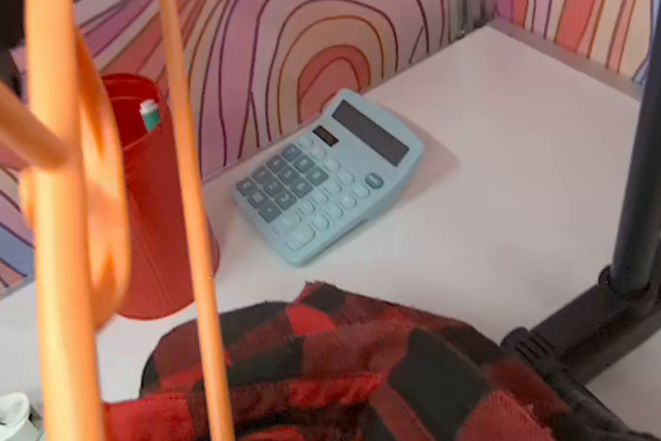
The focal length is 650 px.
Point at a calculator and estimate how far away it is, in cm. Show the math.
Pixel: (329, 181)
Opposite edges: (263, 237), (397, 119)
Size in the image = √((397 − 263)² + (237 − 119)²) = 179 px
Physical size ≈ 15.2 cm
Distance = focal length × physical size ÷ size in the image = 650 × 15.2 ÷ 179 = 55.2 cm
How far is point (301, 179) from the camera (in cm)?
58.0
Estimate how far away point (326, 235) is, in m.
0.534
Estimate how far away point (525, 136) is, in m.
0.584
